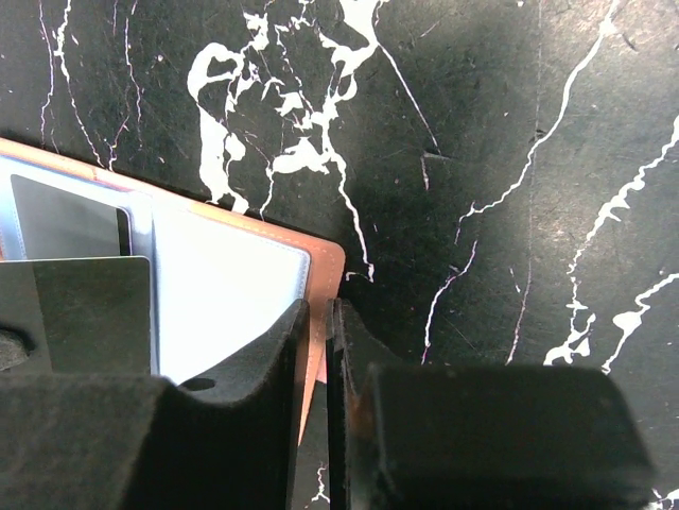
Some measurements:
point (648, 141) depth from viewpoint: 10.4 cm
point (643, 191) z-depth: 10.9 cm
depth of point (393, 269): 14.1 cm
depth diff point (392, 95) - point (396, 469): 8.6 cm
